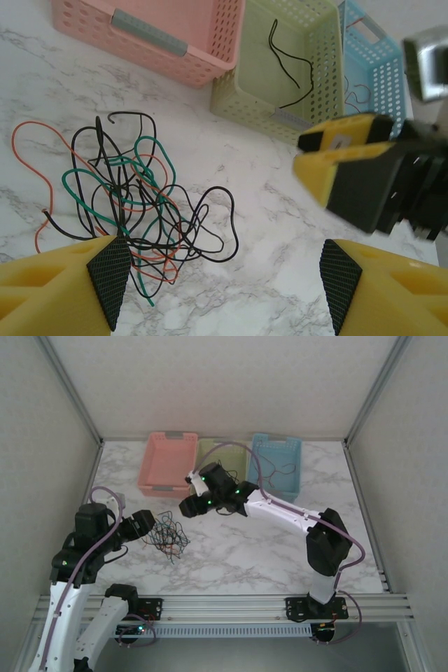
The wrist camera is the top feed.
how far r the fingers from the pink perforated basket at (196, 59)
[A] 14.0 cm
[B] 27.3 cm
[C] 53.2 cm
B
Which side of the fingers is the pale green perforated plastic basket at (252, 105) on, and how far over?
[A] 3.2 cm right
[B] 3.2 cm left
A
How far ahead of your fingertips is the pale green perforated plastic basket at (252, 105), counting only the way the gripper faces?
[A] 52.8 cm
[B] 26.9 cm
B
